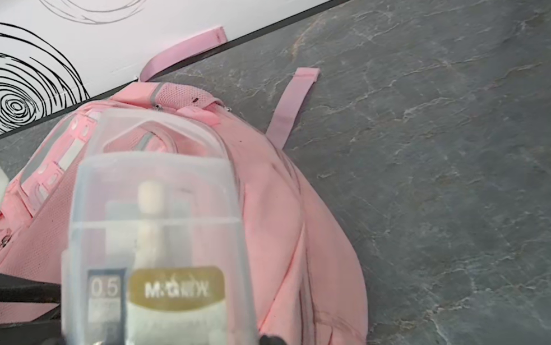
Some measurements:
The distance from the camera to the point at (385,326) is 12 inches.
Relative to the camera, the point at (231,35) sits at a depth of 22 inches.
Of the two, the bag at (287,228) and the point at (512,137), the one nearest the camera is the bag at (287,228).
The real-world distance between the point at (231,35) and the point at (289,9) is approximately 3 inches.
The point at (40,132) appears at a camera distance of 21 inches.
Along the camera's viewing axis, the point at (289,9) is 21 inches out.
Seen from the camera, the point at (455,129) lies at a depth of 15 inches.
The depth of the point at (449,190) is 14 inches.
